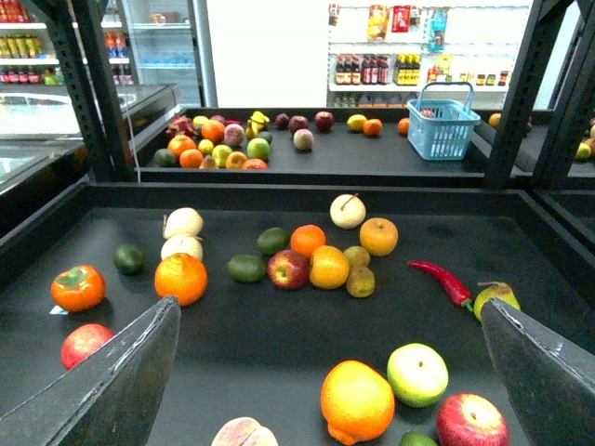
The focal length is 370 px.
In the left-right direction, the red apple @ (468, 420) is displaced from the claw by 19.7 cm right.
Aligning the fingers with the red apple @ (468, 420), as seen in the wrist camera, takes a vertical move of 35.5 cm down.
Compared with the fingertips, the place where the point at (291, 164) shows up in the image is higher.
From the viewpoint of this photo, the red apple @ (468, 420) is 44.4 cm away.
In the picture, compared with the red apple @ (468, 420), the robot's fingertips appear higher.
